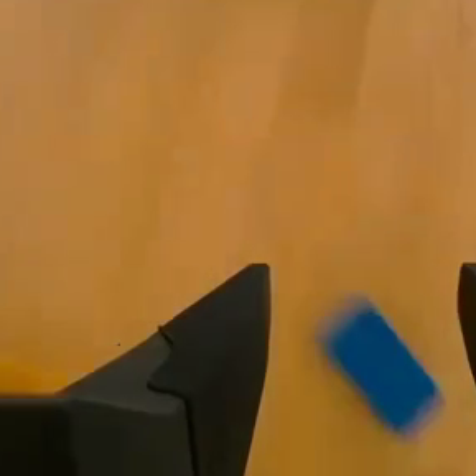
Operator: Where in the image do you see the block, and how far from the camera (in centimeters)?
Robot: column 379, row 368, 27.7 centimetres
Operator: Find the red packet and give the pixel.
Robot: No red packet in this image.
